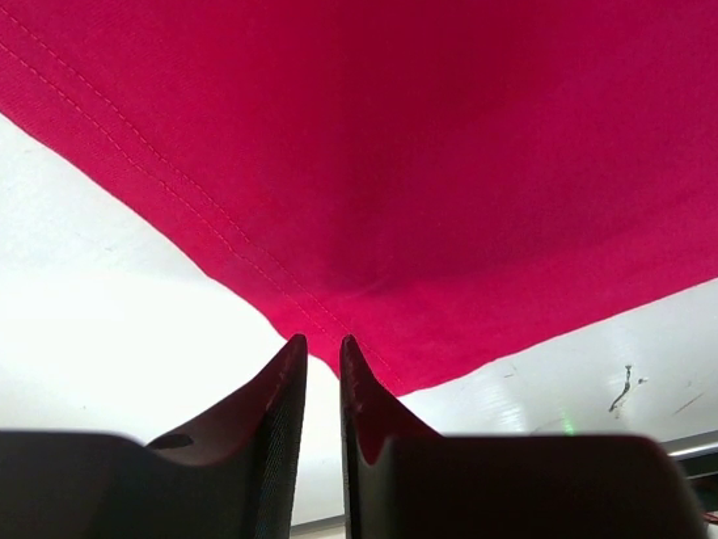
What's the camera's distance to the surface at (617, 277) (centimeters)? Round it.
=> 17 centimeters
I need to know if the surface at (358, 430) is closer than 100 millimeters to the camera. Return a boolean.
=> true
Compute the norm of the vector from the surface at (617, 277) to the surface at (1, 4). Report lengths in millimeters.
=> 182 millimeters
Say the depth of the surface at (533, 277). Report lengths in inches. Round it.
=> 7 inches
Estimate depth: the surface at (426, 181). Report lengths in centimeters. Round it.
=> 14 centimeters
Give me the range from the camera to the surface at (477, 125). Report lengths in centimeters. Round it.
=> 13 centimeters
